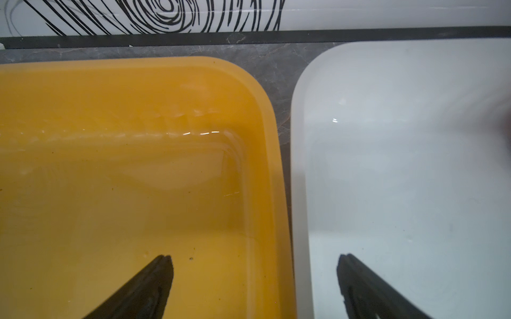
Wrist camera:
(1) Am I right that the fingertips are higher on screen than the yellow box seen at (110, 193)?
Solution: No.
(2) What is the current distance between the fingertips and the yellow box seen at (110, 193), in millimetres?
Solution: Roughly 151mm.
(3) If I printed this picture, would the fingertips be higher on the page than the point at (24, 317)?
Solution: Yes.
